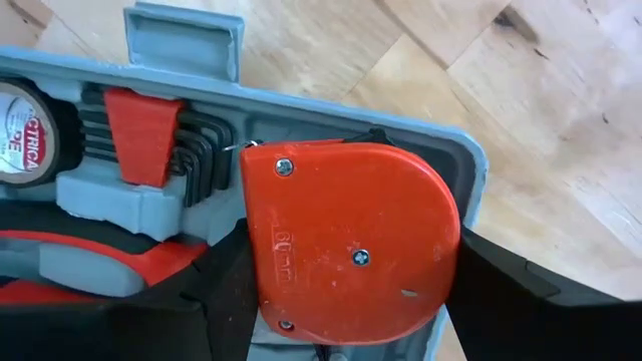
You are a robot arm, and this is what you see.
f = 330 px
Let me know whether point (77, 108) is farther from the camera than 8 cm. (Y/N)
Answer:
Y.
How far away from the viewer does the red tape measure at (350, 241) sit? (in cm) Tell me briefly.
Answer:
Its depth is about 8.3 cm.
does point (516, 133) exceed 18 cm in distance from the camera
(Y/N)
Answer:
N.
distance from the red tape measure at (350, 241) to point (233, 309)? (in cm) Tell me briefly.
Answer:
About 3.2 cm.
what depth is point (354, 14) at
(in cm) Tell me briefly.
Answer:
Around 12.1 cm.
